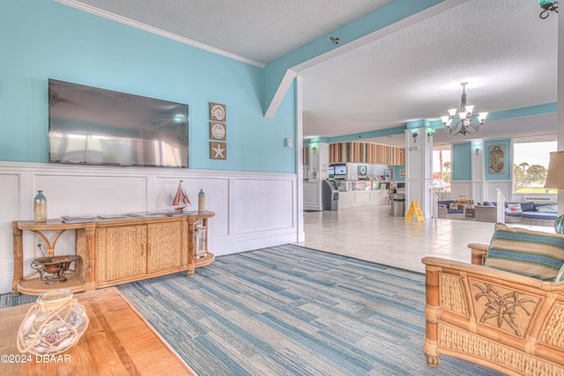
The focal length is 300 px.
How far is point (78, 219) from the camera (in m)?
2.82
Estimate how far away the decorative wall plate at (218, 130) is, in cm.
411.7
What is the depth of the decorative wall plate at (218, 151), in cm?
411.3
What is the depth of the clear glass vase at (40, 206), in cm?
263.1
